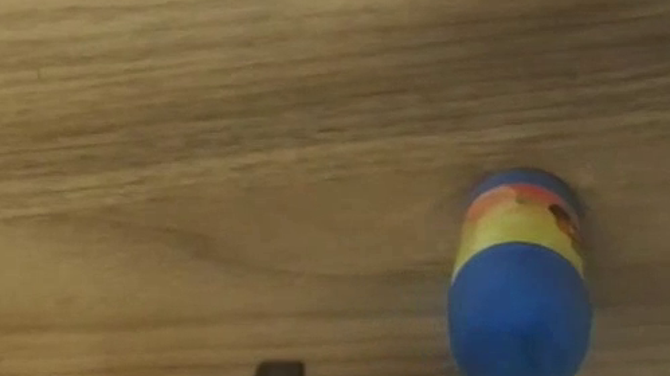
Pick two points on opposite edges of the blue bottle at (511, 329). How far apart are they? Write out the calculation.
Physical size: about 3.1 cm
Edge pixels: (447, 335), (590, 322)
Size in the image = sqrt((590 - 447)^2 + (335 - 322)^2) = 144 px
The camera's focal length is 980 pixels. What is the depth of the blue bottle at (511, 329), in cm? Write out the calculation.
Distance from the camera = focal length * physical size / size in the image = 980 * 3.1 / 144 = 21.1 cm
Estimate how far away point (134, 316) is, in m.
0.307
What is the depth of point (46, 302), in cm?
30.9
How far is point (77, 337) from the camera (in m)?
0.314
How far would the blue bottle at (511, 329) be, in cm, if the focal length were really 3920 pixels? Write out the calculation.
Distance from the camera = focal length * physical size / size in the image = 3920 * 3.1 / 144 = 84.4 cm
